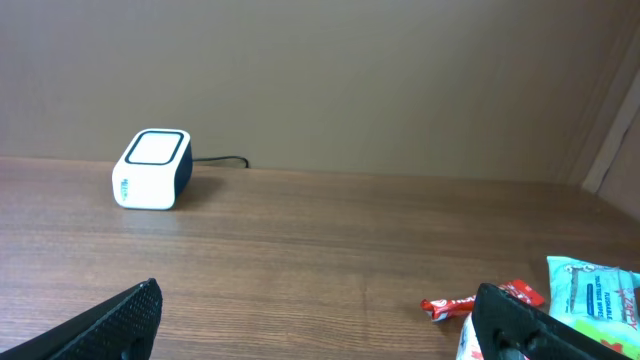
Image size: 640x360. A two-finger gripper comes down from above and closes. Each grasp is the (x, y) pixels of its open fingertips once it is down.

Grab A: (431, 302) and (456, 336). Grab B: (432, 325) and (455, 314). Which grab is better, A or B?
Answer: A

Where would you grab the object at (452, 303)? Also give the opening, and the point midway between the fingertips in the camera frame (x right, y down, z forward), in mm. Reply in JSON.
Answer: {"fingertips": [[405, 296], [468, 340]], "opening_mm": 70, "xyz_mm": [117, 138, 321]}

